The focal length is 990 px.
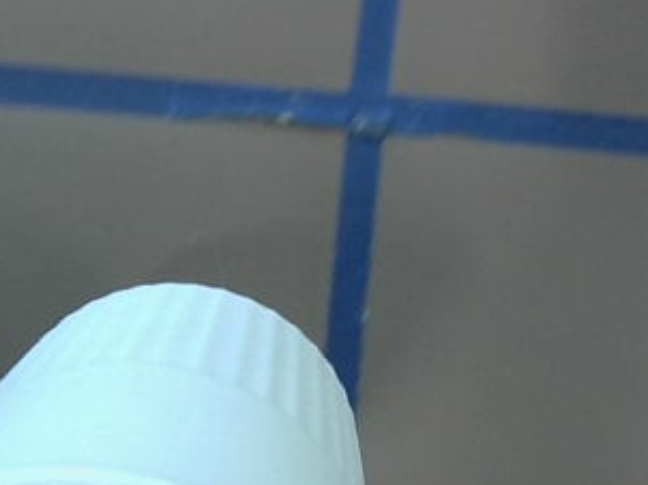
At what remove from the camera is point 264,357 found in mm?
174

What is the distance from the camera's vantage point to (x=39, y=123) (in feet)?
0.816

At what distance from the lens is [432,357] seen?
26.5cm

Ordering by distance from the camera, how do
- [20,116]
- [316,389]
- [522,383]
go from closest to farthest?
1. [316,389]
2. [20,116]
3. [522,383]

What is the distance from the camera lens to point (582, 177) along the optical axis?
0.270m

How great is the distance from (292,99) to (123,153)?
0.045 metres

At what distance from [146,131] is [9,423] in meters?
0.130

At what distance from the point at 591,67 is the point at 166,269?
0.124 meters

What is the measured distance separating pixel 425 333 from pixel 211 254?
61 millimetres

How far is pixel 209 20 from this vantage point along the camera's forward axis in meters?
0.254

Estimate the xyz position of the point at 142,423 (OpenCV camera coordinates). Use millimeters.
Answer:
(-24, 24, 132)

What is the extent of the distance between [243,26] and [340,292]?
73 millimetres

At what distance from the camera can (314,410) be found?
0.172 meters

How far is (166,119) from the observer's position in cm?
25.3

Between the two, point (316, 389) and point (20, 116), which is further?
point (20, 116)

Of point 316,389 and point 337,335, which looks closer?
point 316,389

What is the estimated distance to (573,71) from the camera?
0.268m

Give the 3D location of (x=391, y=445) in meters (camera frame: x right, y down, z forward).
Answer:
(0.018, 0.054, 0.264)

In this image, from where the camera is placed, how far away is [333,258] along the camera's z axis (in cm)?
26.1

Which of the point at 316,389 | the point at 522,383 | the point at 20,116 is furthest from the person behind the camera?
the point at 522,383

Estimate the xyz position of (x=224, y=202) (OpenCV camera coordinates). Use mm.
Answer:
(-26, -10, 256)

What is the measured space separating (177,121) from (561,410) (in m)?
0.129
